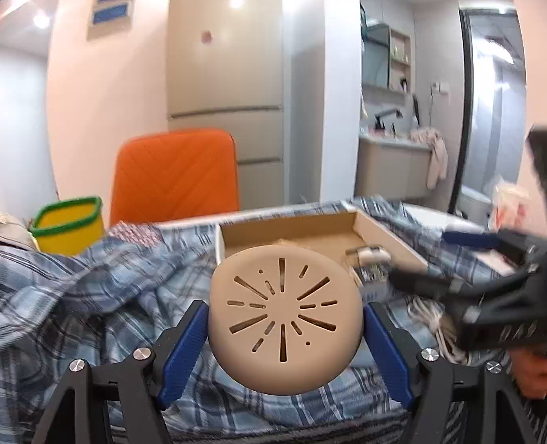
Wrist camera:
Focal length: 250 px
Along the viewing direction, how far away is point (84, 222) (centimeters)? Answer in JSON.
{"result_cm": 29.9}
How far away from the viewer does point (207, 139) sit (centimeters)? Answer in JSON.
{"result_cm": 52.5}
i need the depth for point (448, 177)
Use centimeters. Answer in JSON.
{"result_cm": 165.2}
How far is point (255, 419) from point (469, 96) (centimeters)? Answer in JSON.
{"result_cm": 227.1}
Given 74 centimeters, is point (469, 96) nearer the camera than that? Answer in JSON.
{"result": false}
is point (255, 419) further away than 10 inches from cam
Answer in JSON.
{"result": false}
